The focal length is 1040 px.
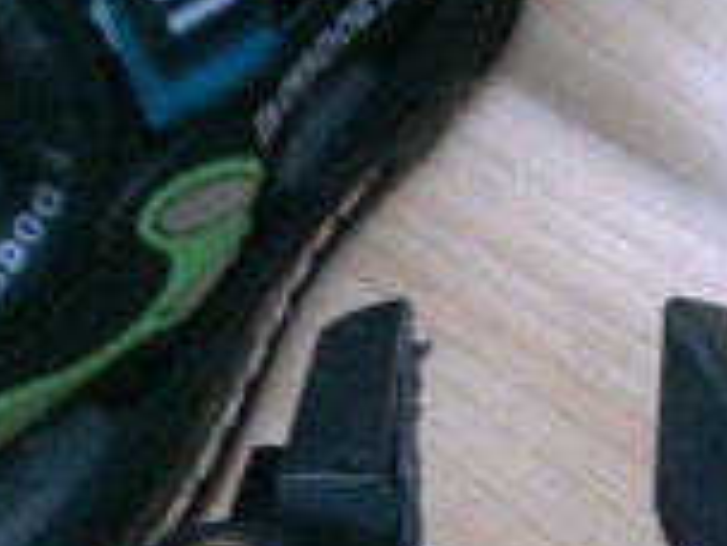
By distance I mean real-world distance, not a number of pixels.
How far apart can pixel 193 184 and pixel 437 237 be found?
6.4cm

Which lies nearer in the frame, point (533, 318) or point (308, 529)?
point (308, 529)

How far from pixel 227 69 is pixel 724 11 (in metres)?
0.11

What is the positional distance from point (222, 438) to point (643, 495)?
0.232ft

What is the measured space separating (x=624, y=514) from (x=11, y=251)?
106mm

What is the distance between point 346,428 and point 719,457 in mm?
32

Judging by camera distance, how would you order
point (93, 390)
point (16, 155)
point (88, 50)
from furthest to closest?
point (16, 155) → point (93, 390) → point (88, 50)

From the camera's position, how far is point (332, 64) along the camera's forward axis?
147 millimetres

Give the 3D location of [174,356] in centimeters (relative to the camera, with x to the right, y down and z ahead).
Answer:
(-2.7, 1.2, 15.2)

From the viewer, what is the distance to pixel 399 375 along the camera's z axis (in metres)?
0.09

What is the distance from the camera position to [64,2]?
111 millimetres

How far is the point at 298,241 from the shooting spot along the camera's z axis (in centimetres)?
16.3

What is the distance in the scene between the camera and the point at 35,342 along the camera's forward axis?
4.80 inches

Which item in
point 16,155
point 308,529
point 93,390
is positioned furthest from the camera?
point 16,155

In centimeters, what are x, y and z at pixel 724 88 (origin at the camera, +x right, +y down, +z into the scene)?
(6.5, -3.3, 18.2)

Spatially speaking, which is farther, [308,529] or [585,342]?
[585,342]

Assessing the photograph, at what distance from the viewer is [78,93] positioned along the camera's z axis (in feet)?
0.38

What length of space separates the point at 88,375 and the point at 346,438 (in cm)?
6.2

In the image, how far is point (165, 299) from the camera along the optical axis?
13.9 cm

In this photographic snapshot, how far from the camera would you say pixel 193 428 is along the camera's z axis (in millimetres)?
159

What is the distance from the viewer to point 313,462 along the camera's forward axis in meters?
0.08

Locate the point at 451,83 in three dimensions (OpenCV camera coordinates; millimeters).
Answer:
(15, -31, 173)
